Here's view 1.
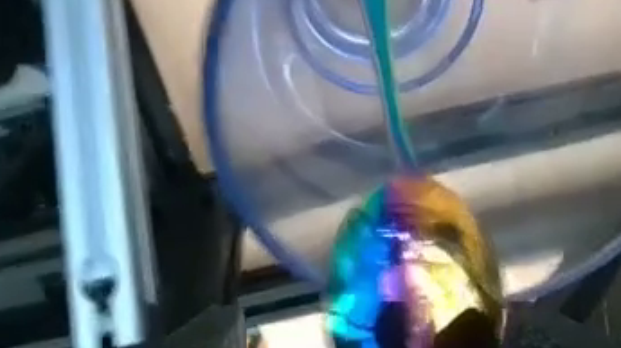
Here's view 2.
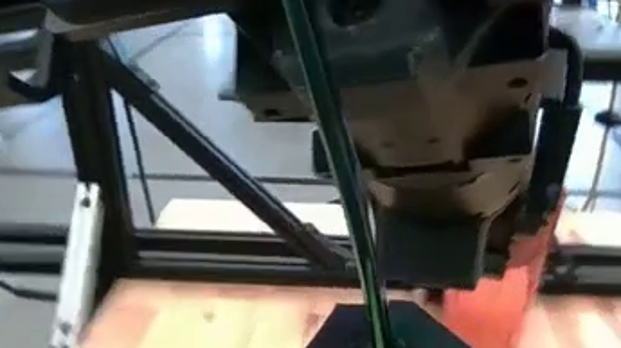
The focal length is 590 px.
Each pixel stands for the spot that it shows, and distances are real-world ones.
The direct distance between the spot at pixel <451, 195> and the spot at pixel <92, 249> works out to forty-six centimetres.
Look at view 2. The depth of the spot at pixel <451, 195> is seventeen centimetres.
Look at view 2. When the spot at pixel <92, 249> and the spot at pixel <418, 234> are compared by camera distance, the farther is the spot at pixel <92, 249>.
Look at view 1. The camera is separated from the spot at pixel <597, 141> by twenty-four centimetres.
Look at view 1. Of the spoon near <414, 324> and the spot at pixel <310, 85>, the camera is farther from the spot at pixel <310, 85>.
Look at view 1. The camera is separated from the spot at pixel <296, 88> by twenty-four centimetres.
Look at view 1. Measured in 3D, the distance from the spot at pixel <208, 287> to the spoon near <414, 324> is eleven centimetres.
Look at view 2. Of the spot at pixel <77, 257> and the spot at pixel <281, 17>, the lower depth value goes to the spot at pixel <281, 17>.
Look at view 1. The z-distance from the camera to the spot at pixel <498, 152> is twenty-five centimetres.
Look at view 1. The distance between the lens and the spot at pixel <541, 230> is twenty-six centimetres.
